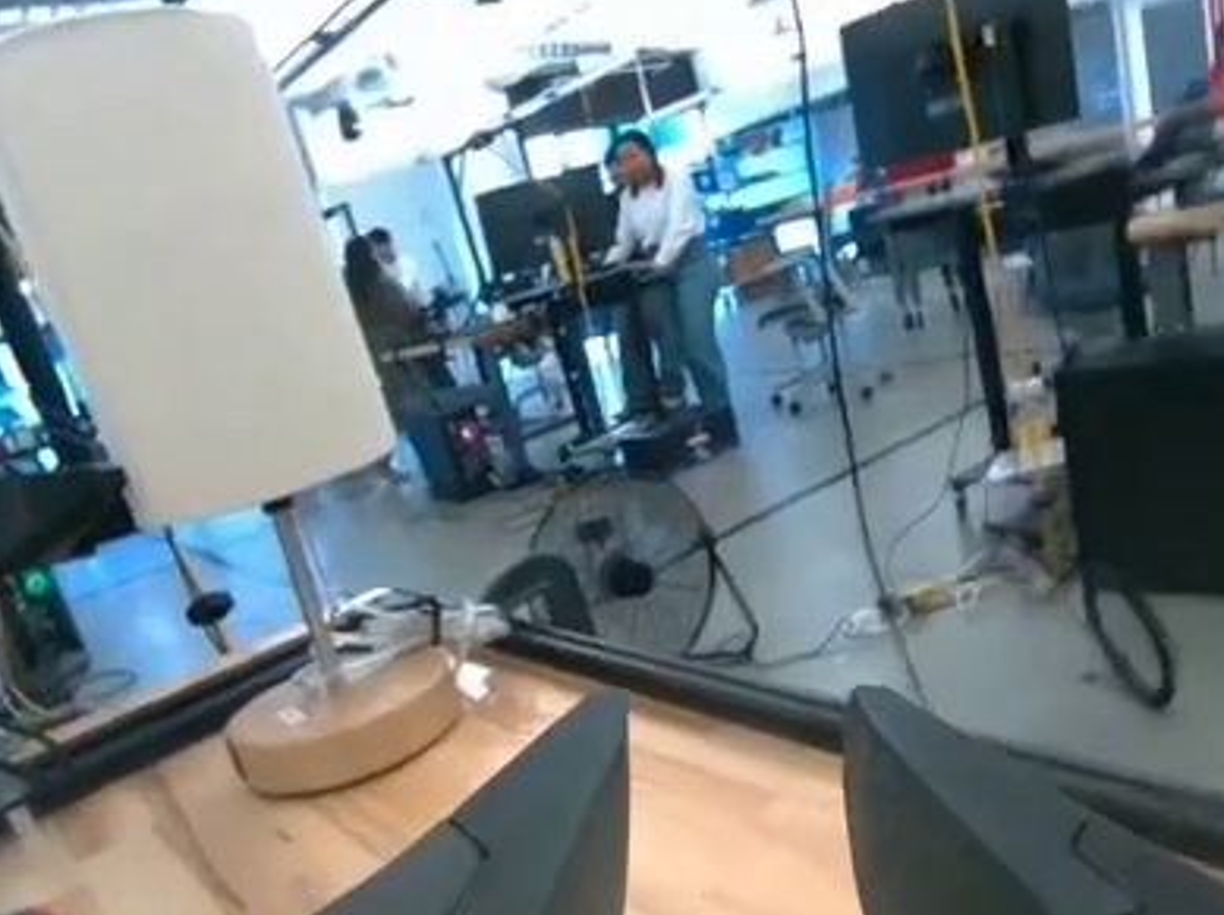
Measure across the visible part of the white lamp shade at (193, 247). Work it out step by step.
Actual size ≈ 14.2 cm
Opposite edges: (47, 306), (310, 201)
Size in the image = √((310 − 47)² + (306 − 201)²) = 283 px
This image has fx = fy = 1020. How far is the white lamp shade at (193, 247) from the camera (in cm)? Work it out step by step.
Depth = focal length × actual size / size in the image = 1020 × 14.2 / 283 = 51.2 cm
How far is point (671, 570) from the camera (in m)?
2.769
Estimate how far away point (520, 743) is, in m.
0.591
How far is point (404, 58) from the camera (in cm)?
533.3
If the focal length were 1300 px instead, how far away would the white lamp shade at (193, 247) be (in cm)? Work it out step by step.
Depth = focal length × actual size / size in the image = 1300 × 14.2 / 283 = 65.2 cm
